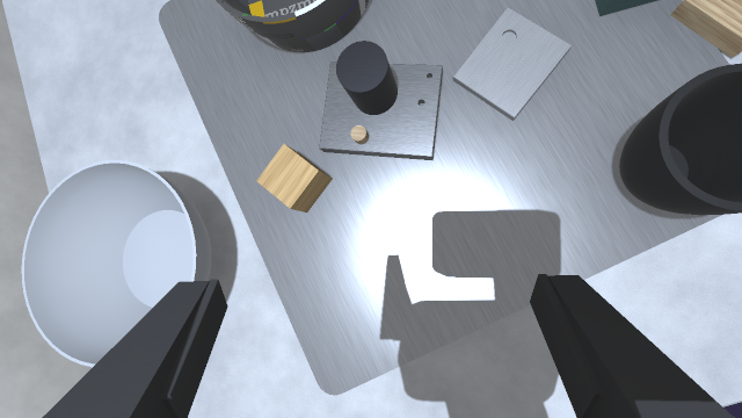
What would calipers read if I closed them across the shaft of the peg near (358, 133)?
~0.013 m
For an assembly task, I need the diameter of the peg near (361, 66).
~0.038 m
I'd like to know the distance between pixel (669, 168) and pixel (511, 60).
~0.153 m
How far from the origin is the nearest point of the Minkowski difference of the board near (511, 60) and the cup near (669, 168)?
~0.075 m
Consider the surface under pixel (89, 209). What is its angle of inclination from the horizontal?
~64 degrees
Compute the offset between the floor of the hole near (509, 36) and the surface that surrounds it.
~0.003 m
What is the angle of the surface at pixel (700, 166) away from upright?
~22 degrees
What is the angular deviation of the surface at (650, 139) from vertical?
~1 degree
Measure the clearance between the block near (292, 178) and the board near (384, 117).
~0.014 m
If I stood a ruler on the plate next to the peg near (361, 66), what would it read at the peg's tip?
~0.051 m
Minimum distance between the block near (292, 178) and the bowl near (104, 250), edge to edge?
~0.053 m
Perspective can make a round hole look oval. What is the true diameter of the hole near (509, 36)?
~0.011 m
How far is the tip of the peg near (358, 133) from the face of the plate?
~0.012 m
